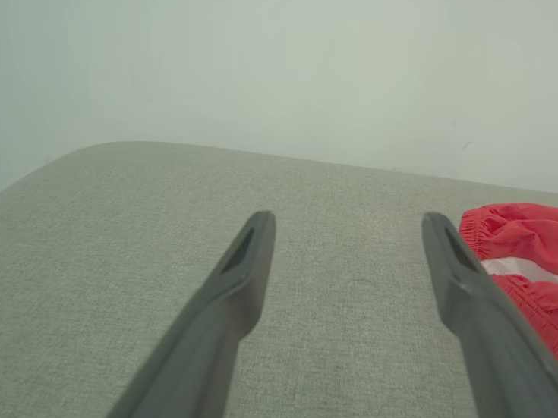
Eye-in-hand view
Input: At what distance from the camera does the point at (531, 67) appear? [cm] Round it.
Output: 54
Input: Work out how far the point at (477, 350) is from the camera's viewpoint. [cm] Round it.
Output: 7
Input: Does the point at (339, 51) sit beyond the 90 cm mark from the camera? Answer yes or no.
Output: No
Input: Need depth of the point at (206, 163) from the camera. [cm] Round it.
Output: 46
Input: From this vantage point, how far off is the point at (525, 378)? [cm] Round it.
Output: 6
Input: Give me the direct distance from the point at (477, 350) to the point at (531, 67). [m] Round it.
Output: 0.66
